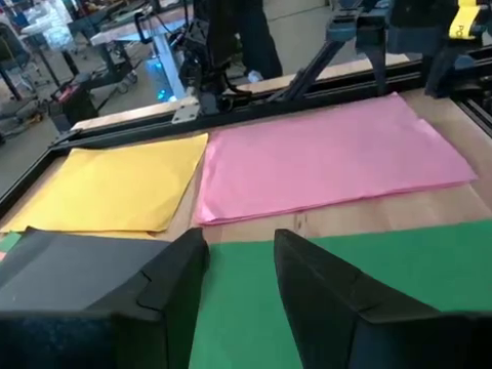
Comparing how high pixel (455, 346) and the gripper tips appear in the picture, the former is lower.
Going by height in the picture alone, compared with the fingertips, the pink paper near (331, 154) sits higher.
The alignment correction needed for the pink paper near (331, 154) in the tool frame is 0.15 m right and 0.06 m down.
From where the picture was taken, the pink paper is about 0.46 m away.
